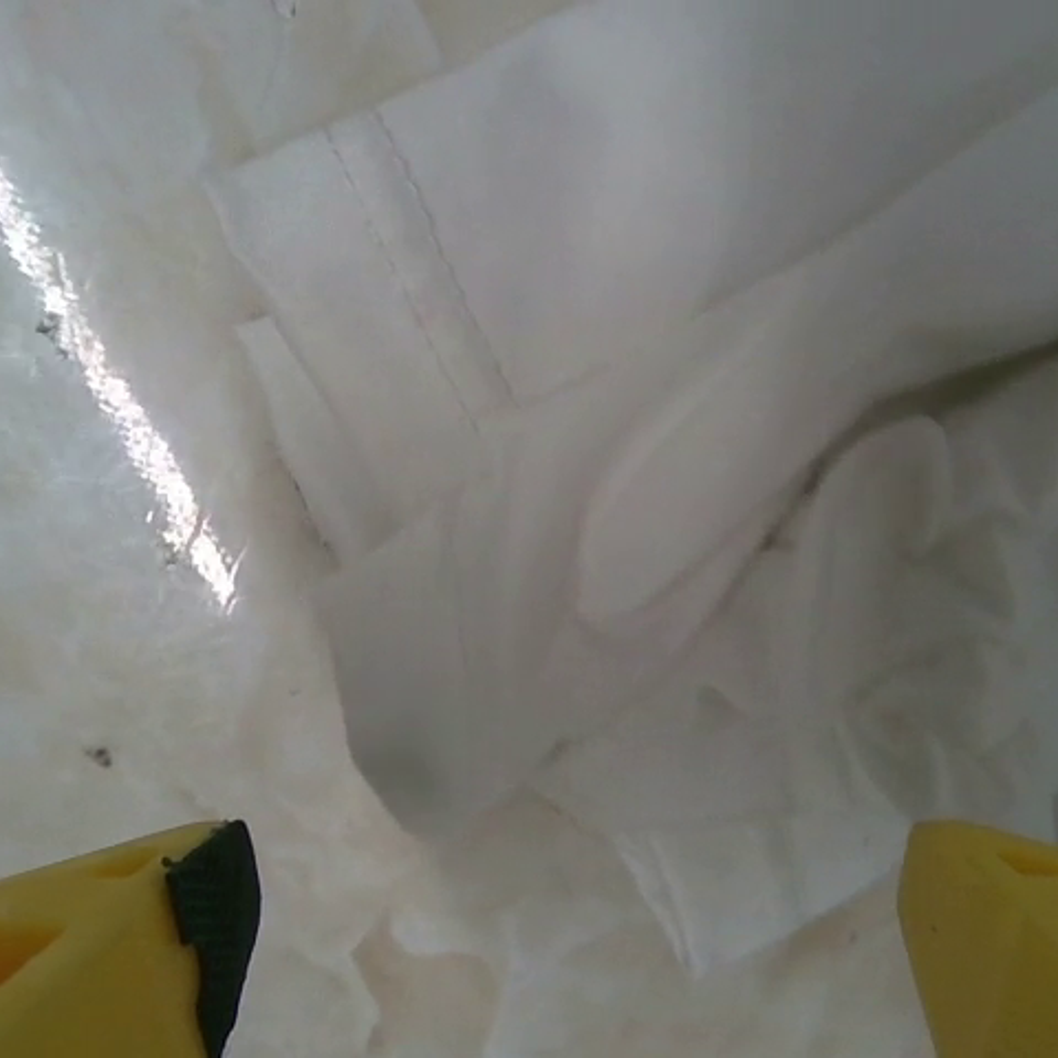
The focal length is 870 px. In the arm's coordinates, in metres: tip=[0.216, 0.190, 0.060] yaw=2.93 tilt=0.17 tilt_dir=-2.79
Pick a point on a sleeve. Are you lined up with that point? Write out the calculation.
Sleeve: at (750, 508)
Spot straight below the gripper: (536, 670)
Error right in the picture: about 0.032 m
Error up in the picture: about 0.025 m
Picture right, in the arm's axes = (cos(yaw), sin(yaw)) = (cos(2.93), sin(2.93)) = (-0.978, 0.210)
Picture up, in the arm's axes = (-sin(yaw), cos(yaw)) = (-0.210, -0.978)
Move = error right * picture right + error up * picture up = 0.032 * (-0.978, 0.210) + 0.025 * (-0.210, -0.978) = (-0.037, -0.018) m
Goal = tip + move = (0.216, 0.190) + (-0.037, -0.018) = (0.179, 0.172) m
Distance to move = sqrt((-0.037)^2 + (-0.018)^2) = 0.041 m
Lined up (within 0.02 m)? 0.041 >= 0.02, so no
